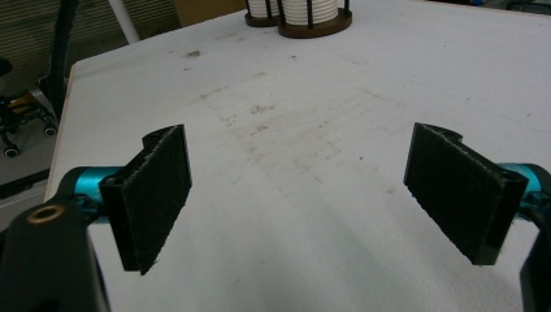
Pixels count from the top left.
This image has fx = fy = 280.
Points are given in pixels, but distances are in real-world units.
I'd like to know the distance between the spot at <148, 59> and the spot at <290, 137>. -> 323 mm.
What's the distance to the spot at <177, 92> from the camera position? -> 311 mm.
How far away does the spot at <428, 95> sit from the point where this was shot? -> 226 mm.
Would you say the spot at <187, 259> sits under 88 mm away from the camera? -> No.
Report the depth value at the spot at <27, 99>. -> 1814 mm.
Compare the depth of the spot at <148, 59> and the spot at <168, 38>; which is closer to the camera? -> The spot at <148, 59>.
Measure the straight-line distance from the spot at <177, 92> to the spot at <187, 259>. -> 215 mm.
